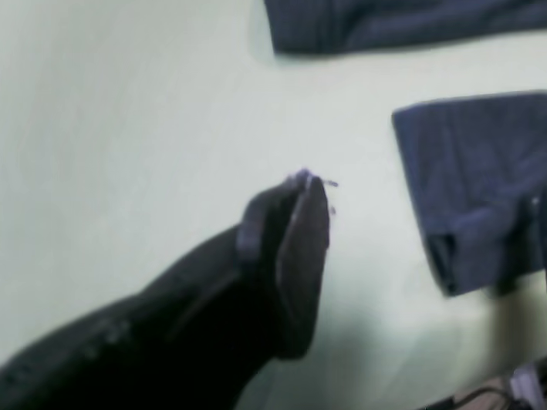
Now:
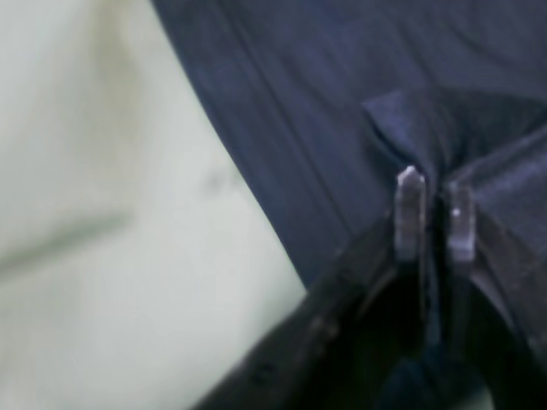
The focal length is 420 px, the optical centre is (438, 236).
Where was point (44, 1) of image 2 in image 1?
out of view
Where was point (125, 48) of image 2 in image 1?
out of view
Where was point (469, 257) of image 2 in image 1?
moved
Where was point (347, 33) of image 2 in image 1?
out of view
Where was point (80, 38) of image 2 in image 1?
out of view
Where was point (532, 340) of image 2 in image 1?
on the gripper
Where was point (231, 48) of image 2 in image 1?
out of view
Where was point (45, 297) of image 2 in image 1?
out of view
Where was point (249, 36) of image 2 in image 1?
out of view
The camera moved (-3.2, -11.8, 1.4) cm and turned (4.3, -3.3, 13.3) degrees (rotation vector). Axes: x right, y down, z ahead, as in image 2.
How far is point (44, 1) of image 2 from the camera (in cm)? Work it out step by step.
In image 1: out of view, so can't triangulate
Depth by eye: about 17.0 cm
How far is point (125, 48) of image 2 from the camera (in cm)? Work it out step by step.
In image 1: out of view, so can't triangulate
Depth by eye: about 16.7 cm
